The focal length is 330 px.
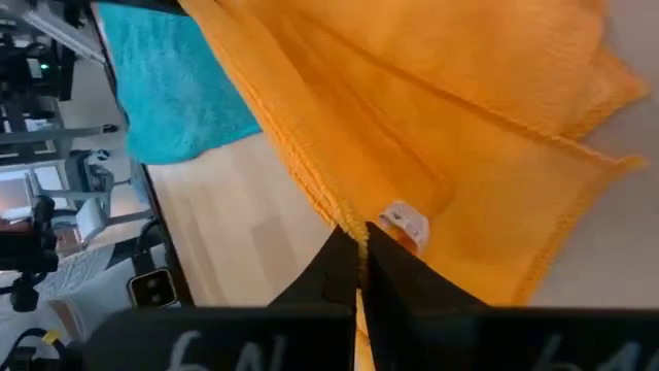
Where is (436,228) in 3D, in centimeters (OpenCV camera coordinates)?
(4.7, 1.9, 14.7)

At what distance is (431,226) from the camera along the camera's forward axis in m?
0.147

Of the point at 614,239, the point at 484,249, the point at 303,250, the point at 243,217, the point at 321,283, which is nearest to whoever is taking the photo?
the point at 321,283

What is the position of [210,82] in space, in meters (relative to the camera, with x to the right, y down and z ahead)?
(-0.091, -0.079, 0.259)

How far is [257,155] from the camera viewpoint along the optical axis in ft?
0.791

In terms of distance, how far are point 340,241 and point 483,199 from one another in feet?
0.242

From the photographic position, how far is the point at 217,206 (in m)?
0.306

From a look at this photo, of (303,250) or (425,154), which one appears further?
(303,250)

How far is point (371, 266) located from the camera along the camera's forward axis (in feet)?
0.279

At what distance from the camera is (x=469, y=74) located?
13.0cm

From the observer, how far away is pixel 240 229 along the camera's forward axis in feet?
0.932

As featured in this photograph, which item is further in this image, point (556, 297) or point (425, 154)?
point (425, 154)

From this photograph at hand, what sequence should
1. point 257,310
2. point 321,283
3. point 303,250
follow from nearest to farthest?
1. point 257,310
2. point 321,283
3. point 303,250

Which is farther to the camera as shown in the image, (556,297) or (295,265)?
(295,265)

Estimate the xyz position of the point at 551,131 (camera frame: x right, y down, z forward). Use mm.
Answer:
(76, -18, 113)

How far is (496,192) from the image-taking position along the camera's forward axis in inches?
5.09

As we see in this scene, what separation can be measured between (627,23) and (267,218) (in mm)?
216

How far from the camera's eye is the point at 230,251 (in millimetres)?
308

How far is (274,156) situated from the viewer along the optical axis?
8.97 inches

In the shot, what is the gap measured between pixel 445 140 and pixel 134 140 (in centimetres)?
39.9

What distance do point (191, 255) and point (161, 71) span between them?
0.199m

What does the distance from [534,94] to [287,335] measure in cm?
12.0

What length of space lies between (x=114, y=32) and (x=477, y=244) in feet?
1.491
